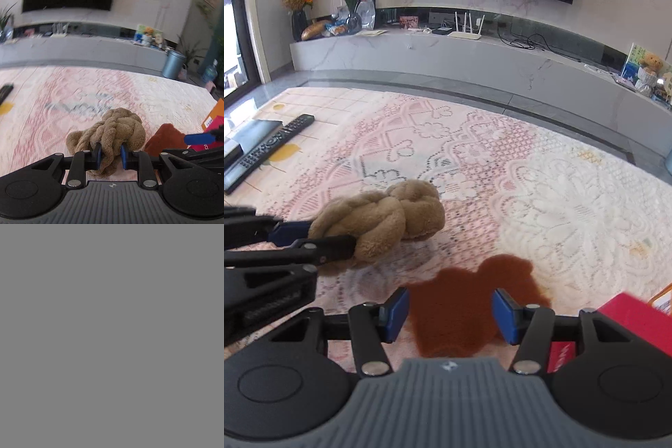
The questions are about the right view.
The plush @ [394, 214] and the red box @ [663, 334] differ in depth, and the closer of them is the red box.
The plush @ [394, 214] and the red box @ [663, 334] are 194 mm apart.
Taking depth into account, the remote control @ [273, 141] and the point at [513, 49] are 1381 mm apart.
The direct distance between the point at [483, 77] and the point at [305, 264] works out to 1626 mm.
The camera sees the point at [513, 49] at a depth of 1200 mm.
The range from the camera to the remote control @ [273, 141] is 364 mm.
